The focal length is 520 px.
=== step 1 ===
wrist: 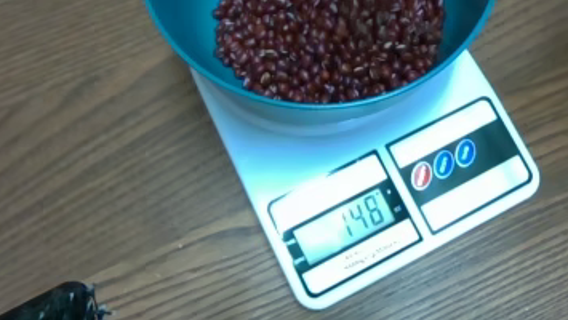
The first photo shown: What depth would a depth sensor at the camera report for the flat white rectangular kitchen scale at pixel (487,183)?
28.3 cm
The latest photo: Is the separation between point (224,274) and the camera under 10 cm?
No
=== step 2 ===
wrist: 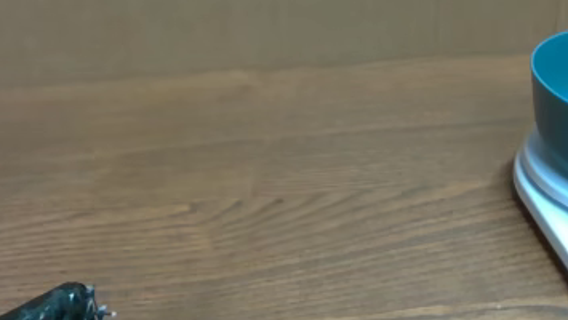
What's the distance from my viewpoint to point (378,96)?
53.3 cm
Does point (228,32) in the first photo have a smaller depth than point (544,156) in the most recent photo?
Yes
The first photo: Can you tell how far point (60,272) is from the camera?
31.2 cm
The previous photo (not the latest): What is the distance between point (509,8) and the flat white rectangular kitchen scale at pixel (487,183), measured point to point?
12.9 cm
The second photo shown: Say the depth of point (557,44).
36.0 cm
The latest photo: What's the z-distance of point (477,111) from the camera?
48.7 cm
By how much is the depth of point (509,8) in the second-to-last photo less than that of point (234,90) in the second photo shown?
25.2 cm
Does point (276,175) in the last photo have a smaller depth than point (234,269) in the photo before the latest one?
No
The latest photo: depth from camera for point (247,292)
33.3 cm
